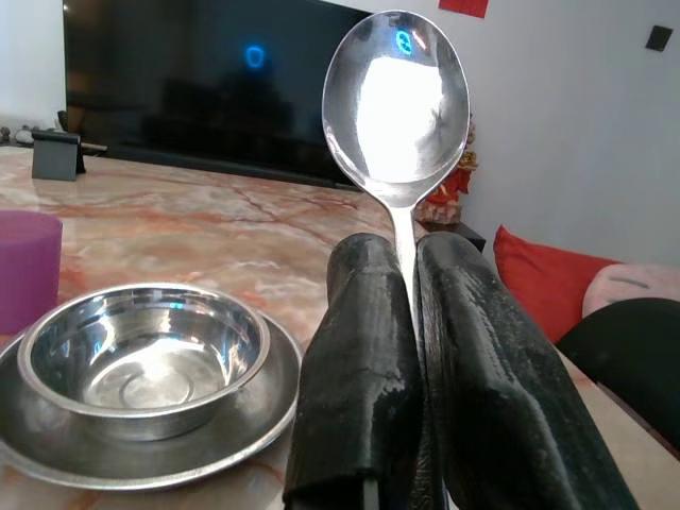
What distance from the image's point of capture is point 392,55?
0.402ft

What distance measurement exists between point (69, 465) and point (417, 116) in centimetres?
21.8

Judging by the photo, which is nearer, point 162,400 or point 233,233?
point 162,400

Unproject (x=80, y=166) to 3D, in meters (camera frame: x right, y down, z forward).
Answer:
(-0.453, -0.154, 0.736)

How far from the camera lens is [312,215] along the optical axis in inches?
29.85

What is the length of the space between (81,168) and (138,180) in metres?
0.09

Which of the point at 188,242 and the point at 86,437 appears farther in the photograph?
the point at 188,242

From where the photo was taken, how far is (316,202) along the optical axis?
33.13 inches

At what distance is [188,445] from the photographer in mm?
221

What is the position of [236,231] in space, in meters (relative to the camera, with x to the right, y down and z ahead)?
(-0.150, -0.033, 0.613)

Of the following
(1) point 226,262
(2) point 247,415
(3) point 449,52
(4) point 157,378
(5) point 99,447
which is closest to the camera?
(3) point 449,52

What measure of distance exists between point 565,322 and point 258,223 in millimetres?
680

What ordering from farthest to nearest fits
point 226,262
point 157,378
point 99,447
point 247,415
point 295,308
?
point 226,262, point 295,308, point 157,378, point 247,415, point 99,447

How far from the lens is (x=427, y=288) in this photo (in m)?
0.08

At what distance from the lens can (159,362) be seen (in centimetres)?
29.4

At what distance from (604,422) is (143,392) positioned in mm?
364

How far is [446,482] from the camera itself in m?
0.07

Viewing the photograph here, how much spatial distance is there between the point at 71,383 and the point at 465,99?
0.27 m

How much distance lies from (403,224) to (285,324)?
30.0cm

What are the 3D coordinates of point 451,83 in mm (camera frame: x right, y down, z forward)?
(32, -49, 122)

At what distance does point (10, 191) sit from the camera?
610mm

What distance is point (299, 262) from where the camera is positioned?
1.776ft
